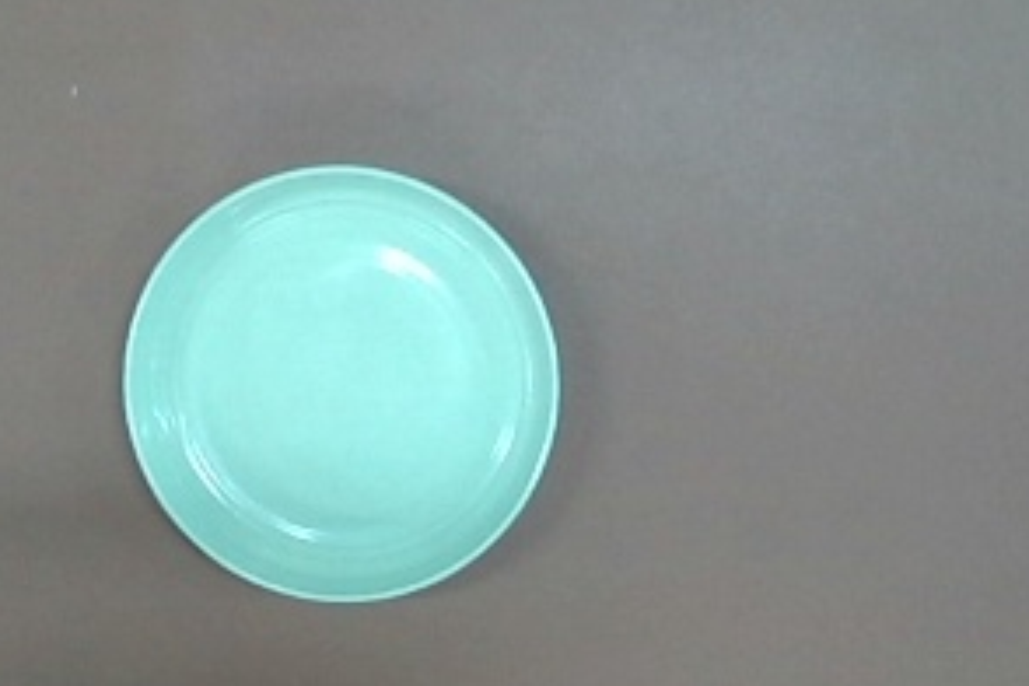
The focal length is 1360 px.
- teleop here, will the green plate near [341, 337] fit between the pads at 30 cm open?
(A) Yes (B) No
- (A)
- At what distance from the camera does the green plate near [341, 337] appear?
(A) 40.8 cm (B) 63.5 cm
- (B)
